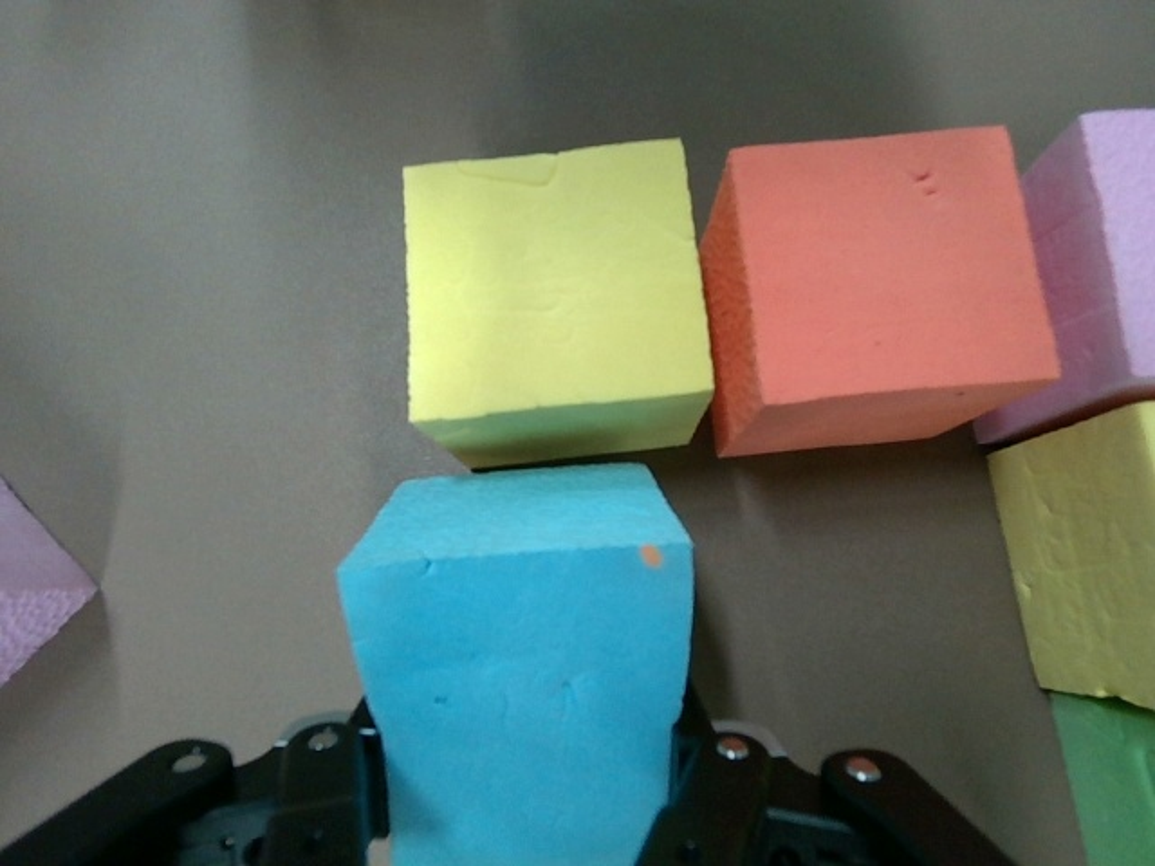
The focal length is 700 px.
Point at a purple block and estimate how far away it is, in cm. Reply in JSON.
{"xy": [1089, 190], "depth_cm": 14.6}
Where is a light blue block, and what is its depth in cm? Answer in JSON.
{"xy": [518, 603], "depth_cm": 11.4}
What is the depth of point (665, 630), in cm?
11.6
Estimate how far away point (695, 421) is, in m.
0.168
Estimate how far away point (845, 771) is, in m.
0.108
